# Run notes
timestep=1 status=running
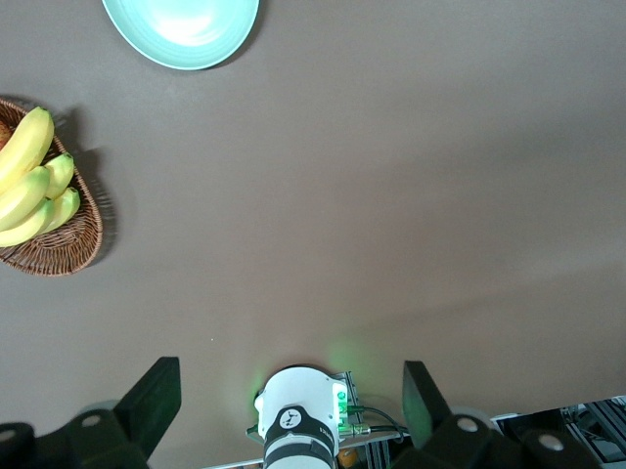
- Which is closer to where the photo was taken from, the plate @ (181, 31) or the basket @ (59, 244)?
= plate
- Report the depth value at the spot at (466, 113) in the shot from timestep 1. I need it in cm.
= 55.1
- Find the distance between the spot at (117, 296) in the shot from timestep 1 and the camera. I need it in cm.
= 66.8
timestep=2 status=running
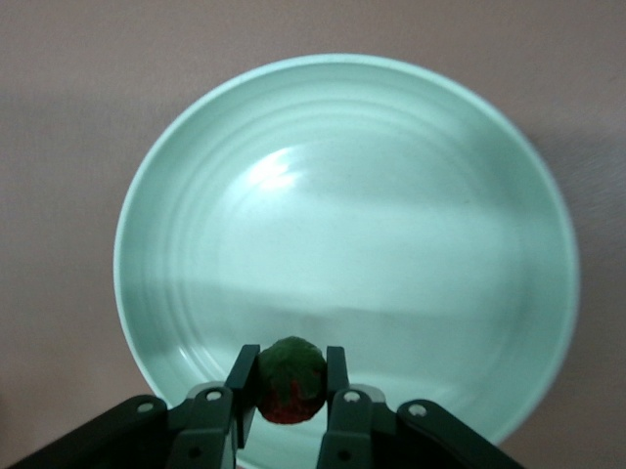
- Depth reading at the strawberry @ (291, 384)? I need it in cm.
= 13.2
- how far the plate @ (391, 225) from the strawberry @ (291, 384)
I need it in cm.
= 8.4
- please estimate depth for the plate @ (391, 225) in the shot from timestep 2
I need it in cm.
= 17.6
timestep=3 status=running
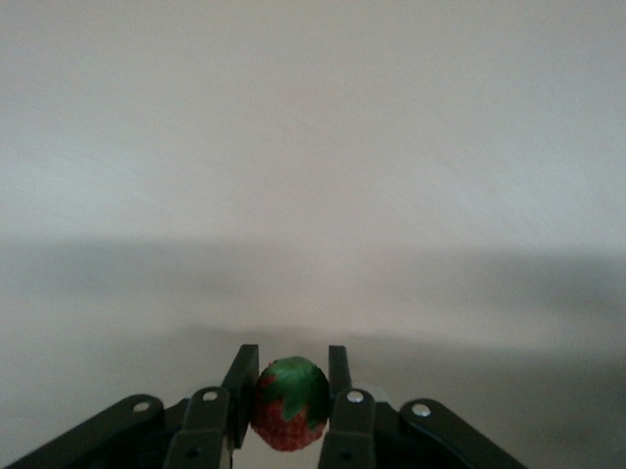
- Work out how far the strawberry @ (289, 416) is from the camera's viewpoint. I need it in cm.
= 12.3
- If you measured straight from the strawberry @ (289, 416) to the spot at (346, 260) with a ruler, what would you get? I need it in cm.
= 10.0
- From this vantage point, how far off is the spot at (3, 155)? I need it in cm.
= 21.2
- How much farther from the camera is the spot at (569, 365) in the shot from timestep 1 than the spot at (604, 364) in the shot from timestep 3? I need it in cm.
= 54.4
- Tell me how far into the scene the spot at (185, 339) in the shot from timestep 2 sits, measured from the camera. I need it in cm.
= 19.0
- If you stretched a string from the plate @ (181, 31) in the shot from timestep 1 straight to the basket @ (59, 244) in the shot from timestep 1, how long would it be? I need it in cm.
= 39.4
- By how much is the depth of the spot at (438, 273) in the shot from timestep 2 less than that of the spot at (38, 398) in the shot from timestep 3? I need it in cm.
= 3.9
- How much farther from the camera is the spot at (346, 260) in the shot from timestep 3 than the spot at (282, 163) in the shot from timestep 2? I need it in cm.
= 3.4
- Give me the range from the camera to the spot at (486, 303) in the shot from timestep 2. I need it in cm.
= 17.5
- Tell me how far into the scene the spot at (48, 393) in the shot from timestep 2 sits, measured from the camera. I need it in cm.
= 22.3
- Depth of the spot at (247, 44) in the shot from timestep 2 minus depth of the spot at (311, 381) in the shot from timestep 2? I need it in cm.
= 3.5
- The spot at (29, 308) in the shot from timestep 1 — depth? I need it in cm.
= 67.4
